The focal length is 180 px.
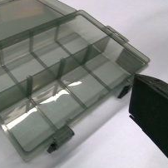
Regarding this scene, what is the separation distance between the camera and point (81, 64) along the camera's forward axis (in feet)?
0.884

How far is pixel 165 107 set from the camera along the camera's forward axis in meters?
0.083

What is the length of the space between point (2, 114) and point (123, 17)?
0.302 metres

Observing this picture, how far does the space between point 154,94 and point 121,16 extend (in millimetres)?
329

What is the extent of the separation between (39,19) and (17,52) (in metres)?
0.094

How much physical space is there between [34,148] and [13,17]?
0.784 ft

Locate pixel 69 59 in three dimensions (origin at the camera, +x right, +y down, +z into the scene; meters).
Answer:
(-0.019, -0.031, 0.227)

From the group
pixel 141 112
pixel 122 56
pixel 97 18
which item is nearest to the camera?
pixel 141 112

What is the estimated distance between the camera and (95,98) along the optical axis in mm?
244

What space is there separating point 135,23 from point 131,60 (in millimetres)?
142

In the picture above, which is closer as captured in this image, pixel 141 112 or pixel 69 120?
pixel 141 112

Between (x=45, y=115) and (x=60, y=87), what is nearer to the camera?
(x=45, y=115)

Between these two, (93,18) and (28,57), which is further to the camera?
(93,18)

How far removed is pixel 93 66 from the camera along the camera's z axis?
0.907ft

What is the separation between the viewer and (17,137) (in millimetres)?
184

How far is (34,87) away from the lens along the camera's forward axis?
212 millimetres

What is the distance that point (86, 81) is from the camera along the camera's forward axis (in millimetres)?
257

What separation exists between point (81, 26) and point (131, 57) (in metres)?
0.096

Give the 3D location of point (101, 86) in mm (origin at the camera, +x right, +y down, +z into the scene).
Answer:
(23, 3, 259)

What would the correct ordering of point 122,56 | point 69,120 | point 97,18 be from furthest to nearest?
point 97,18, point 122,56, point 69,120

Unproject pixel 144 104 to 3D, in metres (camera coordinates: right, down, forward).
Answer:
(0.029, 0.010, 0.096)

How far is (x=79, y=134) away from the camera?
0.682ft

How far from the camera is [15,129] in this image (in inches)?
7.40
